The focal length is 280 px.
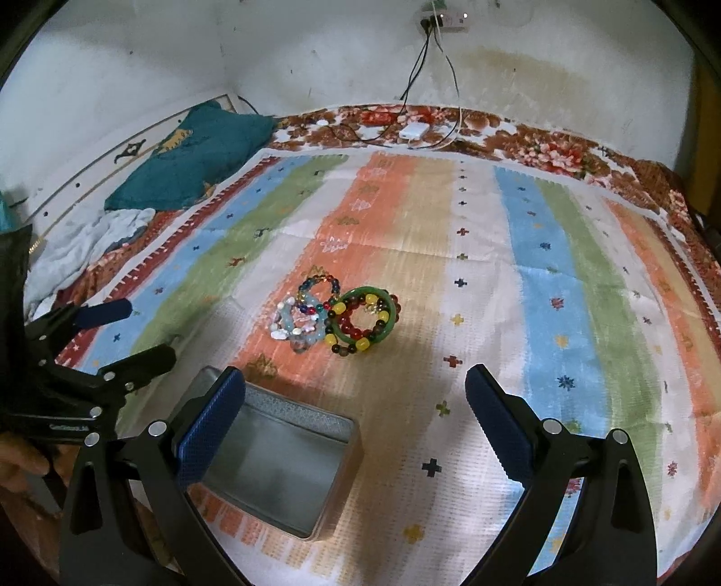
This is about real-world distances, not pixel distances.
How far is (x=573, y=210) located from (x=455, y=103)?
62.4 cm

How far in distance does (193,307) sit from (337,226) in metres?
0.262

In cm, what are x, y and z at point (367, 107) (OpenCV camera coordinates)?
(3.1, -72.8, 89.3)

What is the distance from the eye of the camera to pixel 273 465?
0.202 metres

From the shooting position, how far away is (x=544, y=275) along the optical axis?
329 millimetres

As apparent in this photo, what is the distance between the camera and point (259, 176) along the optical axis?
665 millimetres

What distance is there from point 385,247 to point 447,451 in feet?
0.953

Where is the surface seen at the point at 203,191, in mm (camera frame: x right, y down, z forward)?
(-406, -269, 601)

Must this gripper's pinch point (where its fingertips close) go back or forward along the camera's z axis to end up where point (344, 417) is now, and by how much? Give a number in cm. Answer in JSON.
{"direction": "forward", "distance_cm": 4.1}

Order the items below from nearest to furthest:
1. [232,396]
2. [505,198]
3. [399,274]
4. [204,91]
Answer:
[232,396] < [399,274] < [505,198] < [204,91]

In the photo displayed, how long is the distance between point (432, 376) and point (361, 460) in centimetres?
10.5

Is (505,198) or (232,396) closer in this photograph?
(232,396)

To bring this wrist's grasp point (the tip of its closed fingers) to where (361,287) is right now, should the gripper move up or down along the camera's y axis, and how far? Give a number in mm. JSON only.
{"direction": "up", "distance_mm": 45}

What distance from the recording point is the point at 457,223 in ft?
1.418

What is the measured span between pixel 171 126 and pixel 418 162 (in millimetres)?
935

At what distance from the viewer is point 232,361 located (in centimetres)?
28.3

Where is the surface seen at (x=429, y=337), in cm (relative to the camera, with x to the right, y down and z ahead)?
(7.5, 4.5, 28.8)

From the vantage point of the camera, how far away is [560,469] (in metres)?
0.046

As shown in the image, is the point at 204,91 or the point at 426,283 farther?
the point at 204,91

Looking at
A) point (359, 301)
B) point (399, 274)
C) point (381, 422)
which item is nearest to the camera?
point (381, 422)

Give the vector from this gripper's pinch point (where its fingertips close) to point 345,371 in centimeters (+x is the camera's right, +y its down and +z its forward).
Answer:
(-1.5, 3.9, 14.0)

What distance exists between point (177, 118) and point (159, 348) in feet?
3.704

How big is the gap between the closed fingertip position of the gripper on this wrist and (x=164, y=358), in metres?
0.116

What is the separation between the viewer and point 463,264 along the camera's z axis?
1.183 ft

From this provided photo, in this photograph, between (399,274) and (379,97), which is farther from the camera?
(379,97)

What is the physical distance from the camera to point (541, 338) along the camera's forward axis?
267mm

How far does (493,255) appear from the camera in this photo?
14.49 inches
